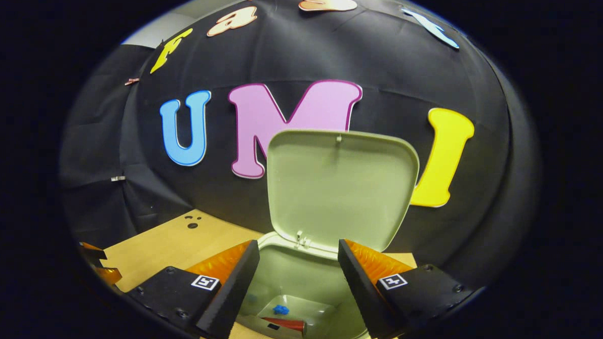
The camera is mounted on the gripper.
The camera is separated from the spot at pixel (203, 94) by 41cm.
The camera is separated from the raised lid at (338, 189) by 19cm.
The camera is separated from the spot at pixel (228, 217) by 64cm.
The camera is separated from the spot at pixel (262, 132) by 40cm.
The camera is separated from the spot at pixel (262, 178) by 46cm.
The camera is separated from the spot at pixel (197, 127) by 46cm.
